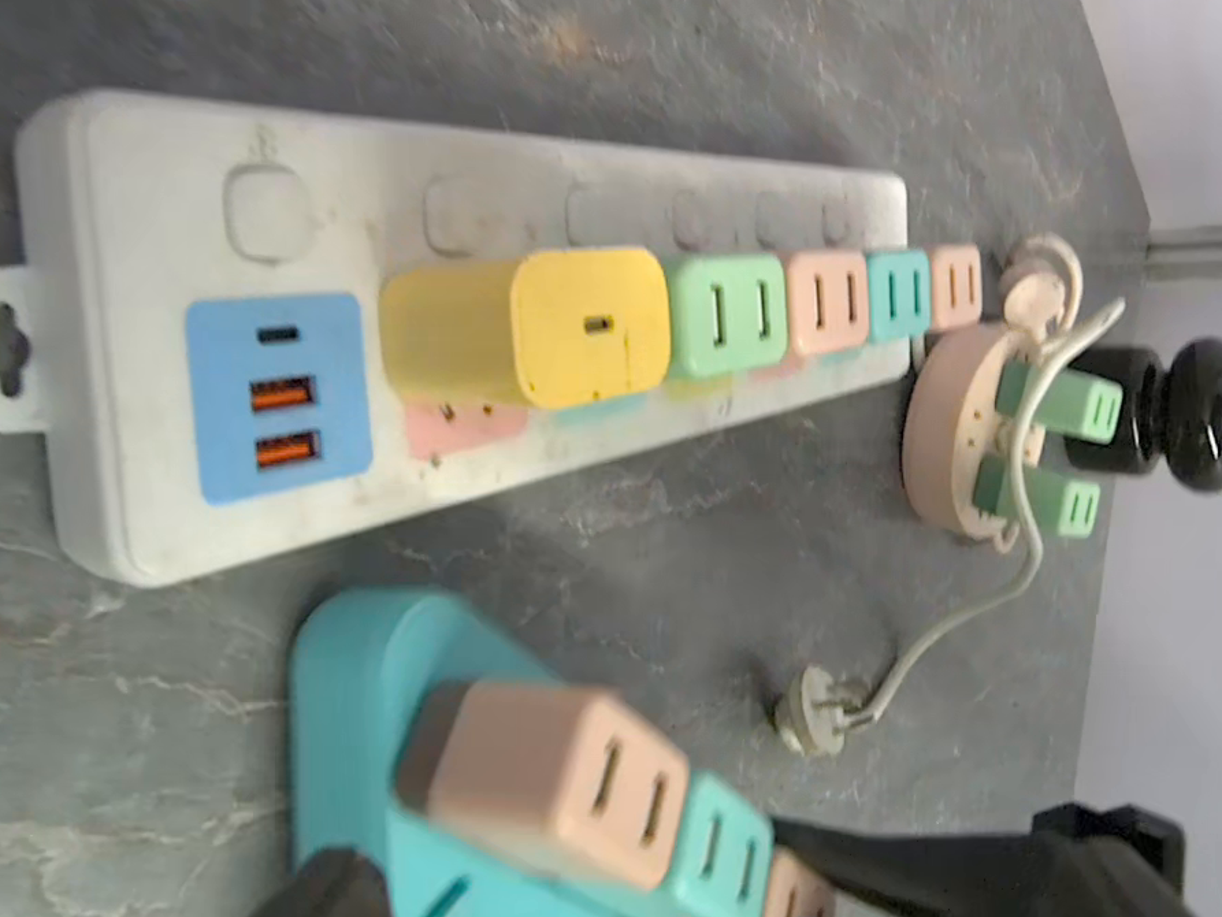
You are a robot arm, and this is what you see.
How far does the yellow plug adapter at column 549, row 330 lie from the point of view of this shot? roughly 16.9 cm
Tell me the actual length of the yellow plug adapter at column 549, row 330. roughly 5.8 cm
